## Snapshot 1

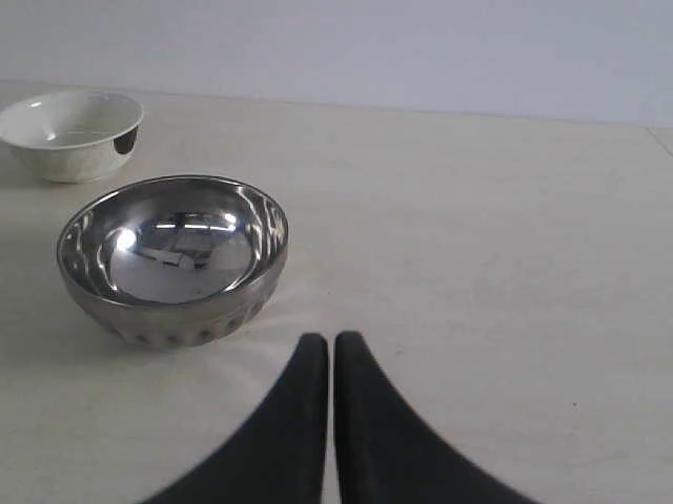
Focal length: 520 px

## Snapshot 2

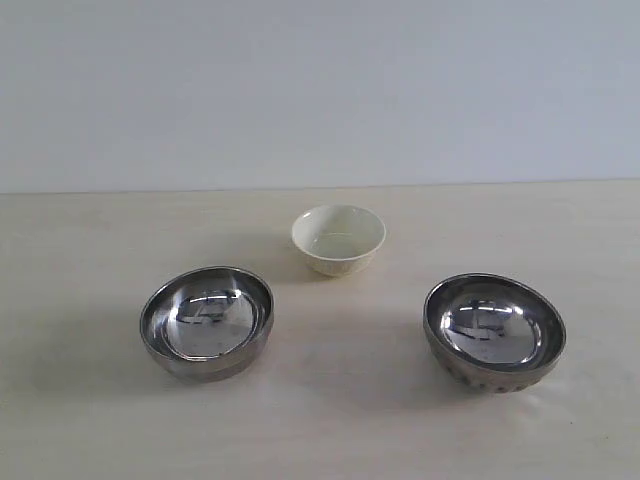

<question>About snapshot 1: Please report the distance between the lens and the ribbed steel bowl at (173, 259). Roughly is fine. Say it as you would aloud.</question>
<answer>fifteen inches</answer>
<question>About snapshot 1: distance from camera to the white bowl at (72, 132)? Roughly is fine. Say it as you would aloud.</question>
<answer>twenty-one inches</answer>
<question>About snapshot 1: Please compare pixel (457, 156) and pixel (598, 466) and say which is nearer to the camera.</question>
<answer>pixel (598, 466)</answer>
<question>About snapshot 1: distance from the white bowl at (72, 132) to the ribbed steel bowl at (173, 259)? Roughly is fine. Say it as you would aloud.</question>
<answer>nine inches</answer>
